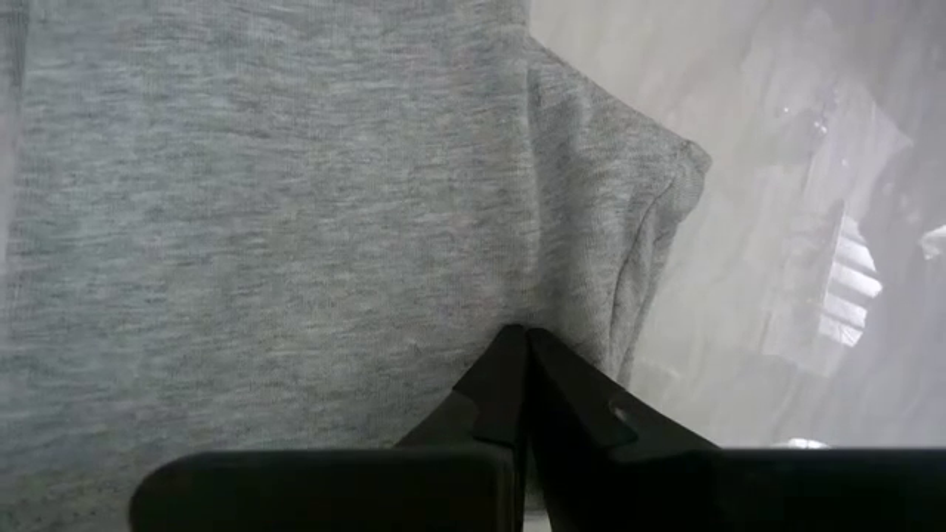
Is the gripper more to the left than the grey cloth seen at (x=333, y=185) is? Answer yes or no.
=> No.
Along the tool's up/down axis, how far is the grey cloth from the gripper's pointing line? Give it in millimeters.
=> 38 millimetres up.
